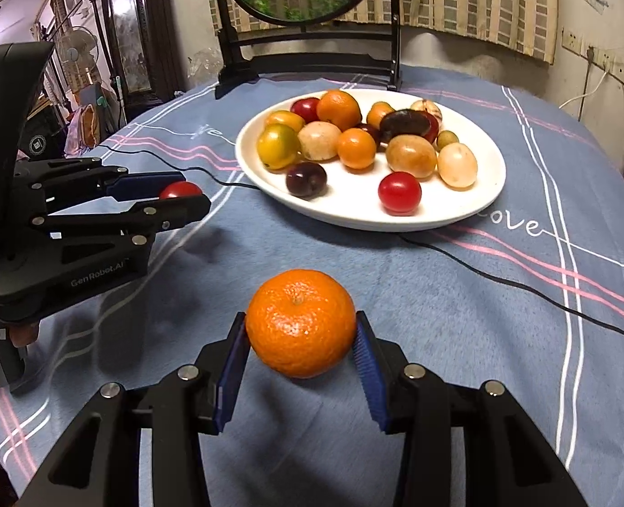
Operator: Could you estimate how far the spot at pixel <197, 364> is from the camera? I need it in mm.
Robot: Somewhere near 80 mm.
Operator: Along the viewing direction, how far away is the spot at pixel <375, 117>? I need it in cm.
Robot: 25.4 cm or so.
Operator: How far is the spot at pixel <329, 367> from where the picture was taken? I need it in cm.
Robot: About 10.0 cm from the camera.
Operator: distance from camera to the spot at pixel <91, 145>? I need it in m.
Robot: About 1.356 m from the camera.
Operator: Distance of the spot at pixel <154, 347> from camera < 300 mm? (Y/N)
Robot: Y
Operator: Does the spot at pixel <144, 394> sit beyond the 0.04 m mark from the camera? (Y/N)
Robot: Y
